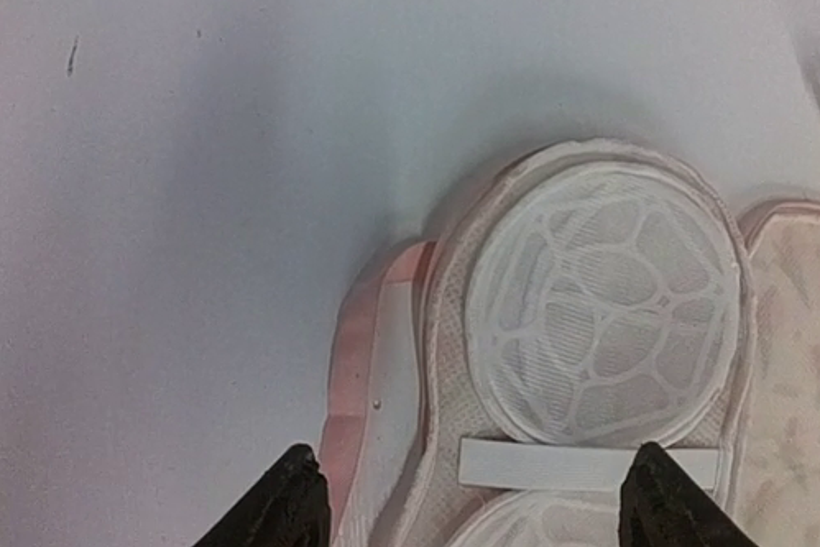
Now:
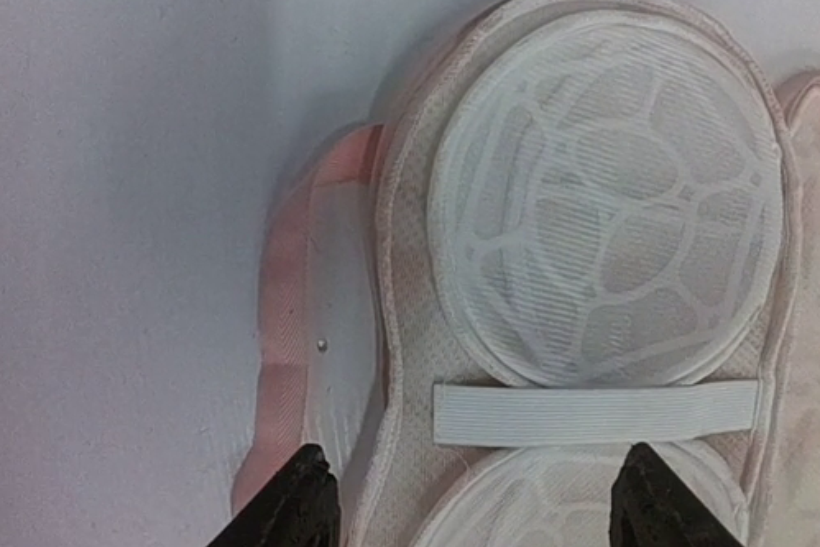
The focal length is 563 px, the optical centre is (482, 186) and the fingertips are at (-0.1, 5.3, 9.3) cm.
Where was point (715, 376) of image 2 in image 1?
[682, 444]
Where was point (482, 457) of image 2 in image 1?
[495, 496]
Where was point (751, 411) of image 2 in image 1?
[713, 474]
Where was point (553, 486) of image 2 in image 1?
[550, 525]
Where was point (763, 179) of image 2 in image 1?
[724, 291]
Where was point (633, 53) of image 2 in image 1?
[624, 194]
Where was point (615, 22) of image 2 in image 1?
[611, 170]
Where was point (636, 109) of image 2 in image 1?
[625, 236]
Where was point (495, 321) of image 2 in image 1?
[511, 391]
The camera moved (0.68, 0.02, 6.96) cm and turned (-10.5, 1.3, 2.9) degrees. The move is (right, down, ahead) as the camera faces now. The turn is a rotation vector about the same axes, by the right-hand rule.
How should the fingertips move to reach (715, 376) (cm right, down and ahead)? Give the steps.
In image 1: (682, 444)
Lens distortion: too large to triangulate
Depth by eye ~ 20.7 cm
Right of the camera ~ 9.5 cm
Down from the camera ~ 7.7 cm
Offset = (right, down, depth) - fingertips = (9.5, 7.7, 20.7) - (-0.1, 5.3, 9.3) = (9.6, 2.4, 11.4) cm
Would closing now pinch that exact spot? no
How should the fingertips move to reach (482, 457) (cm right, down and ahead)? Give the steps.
In image 1: (495, 496)
Lens distortion: too large to triangulate
Depth by eye ~ 19.2 cm
Right of the camera ~ 0.0 cm
Down from the camera ~ 10.0 cm
Offset = (right, down, depth) - fingertips = (0.0, 10.0, 19.2) - (-0.1, 5.3, 9.3) = (0.1, 4.7, 9.9) cm
Would closing now pinch that exact spot? no
